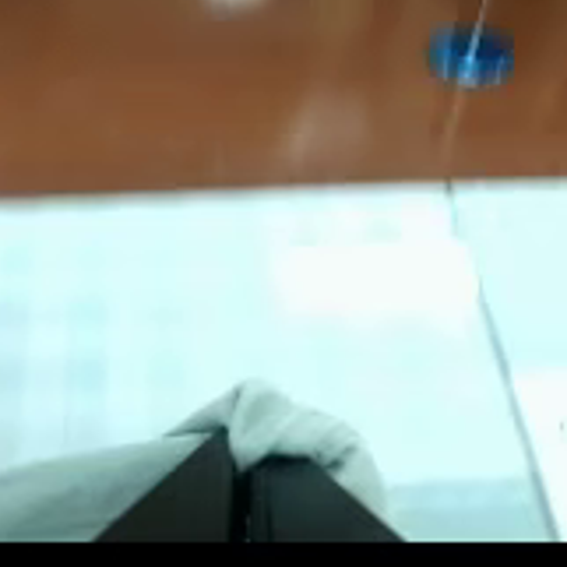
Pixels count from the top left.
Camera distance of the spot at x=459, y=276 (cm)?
84.8
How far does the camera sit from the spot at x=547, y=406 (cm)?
75.7
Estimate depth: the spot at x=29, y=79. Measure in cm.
99.9
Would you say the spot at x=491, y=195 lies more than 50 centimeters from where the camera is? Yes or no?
yes
